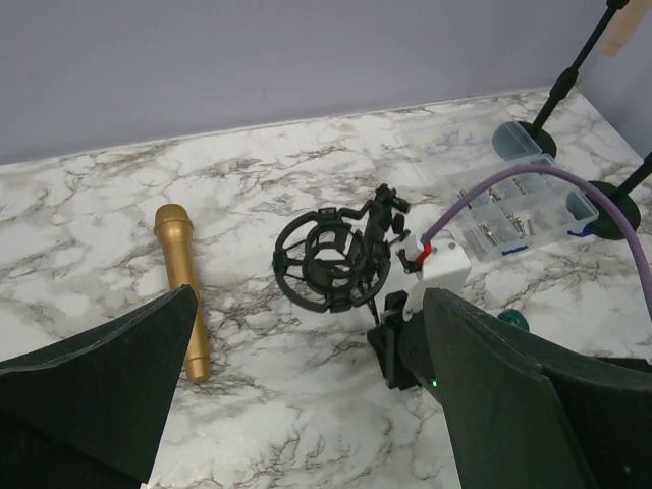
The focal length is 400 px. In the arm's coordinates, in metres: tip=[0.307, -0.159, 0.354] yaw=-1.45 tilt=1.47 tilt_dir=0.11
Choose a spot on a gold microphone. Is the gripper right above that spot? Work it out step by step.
Gold microphone: pixel (173, 224)
Spot straight below the gripper: (293, 441)
Error right in the image ≈ -0.165 m
Error up in the image ≈ 0.242 m
Image right, in the arm's axes = (cos(yaw), sin(yaw)) = (cos(-1.45), sin(-1.45)) = (0.121, -0.993)
Image up, in the arm's axes = (-sin(yaw), cos(yaw)) = (0.993, 0.121)
Move = error right * image right + error up * image up = -0.165 * (0.121, -0.993) + 0.242 * (0.993, 0.121) = (0.220, 0.193) m
Goal = tip + move = (0.307, -0.159) + (0.220, 0.193) = (0.527, 0.034) m
Distance to move = sqrt(0.220^2 + 0.193^2) = 0.293 m
Lined up (within 0.02 m)? 0.293 >= 0.02, so no
